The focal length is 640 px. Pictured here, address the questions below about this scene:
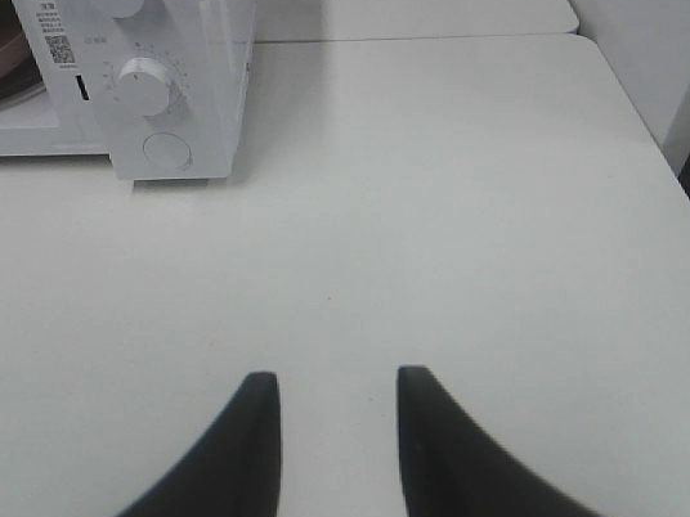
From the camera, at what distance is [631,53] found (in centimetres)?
60.4

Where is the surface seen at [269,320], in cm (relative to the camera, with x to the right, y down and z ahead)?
(-5.2, 4.3, 44.1)

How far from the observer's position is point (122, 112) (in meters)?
0.465

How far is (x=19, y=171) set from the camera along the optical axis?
0.545 meters

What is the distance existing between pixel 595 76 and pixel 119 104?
450mm

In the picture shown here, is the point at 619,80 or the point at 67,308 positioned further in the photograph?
the point at 619,80

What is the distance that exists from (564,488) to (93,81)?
396mm

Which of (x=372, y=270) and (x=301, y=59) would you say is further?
(x=301, y=59)

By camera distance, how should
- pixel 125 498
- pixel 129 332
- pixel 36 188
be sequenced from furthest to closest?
pixel 36 188, pixel 129 332, pixel 125 498

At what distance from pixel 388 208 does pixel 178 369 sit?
20.6 centimetres

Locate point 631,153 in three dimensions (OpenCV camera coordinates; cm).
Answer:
(24.5, -9.0, 56.0)

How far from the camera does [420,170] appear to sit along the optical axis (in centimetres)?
54.6

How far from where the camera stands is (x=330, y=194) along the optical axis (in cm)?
52.5

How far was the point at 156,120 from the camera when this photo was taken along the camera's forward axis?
471 mm

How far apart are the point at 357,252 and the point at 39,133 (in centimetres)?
27.8

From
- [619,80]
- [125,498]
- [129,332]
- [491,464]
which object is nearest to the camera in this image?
[491,464]

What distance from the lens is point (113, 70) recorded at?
438 millimetres

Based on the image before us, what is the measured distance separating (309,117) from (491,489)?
0.545 m

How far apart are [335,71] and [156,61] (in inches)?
9.84

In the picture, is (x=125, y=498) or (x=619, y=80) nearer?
(x=125, y=498)

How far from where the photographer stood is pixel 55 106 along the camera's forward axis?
1.529ft

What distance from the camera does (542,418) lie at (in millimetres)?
394

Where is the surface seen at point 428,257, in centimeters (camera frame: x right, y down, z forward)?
(6.2, -0.1, 48.0)
